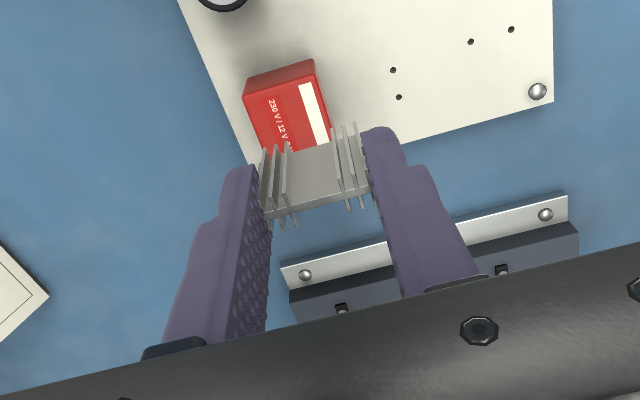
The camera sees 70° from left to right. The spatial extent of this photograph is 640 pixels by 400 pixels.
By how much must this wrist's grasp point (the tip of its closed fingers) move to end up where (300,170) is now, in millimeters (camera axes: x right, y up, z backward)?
(-5, 1, -3)

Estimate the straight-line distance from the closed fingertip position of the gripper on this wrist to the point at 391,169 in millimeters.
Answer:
39

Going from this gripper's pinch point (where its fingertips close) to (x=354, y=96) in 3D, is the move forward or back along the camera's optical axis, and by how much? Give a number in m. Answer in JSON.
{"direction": "forward", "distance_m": 0.088}

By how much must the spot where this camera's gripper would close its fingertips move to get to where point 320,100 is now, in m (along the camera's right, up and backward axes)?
(0.002, 0.037, -0.060)

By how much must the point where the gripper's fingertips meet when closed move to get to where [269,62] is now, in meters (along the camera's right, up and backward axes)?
(-0.024, 0.060, -0.077)

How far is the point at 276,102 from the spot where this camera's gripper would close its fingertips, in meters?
0.071

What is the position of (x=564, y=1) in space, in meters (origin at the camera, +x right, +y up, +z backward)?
(0.123, 0.100, -0.231)

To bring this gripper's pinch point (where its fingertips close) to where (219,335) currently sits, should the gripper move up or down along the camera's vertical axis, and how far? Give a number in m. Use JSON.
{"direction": "down", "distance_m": 0.035}

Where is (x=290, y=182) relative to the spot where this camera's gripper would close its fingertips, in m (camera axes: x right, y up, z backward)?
(-0.008, -0.003, 0.004)

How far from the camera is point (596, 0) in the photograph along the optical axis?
23.1 centimetres

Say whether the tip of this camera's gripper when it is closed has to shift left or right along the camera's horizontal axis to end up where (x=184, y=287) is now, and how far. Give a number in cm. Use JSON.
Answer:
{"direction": "left", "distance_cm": 2.9}

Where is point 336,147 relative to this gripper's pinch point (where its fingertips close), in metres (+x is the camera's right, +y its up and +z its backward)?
(0.007, 0.008, 0.002)

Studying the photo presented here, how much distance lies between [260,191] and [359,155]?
0.035 metres

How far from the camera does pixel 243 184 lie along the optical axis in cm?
13.8

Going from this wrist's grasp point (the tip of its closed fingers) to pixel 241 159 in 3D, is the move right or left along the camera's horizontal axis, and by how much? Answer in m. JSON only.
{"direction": "left", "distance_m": 0.045}

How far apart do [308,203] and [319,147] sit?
34mm

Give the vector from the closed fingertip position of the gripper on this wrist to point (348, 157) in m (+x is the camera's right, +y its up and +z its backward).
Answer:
(0.011, 0.004, 0.010)

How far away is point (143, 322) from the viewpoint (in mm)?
340

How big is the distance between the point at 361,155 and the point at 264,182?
0.109ft

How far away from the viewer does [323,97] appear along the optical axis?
0.219 meters
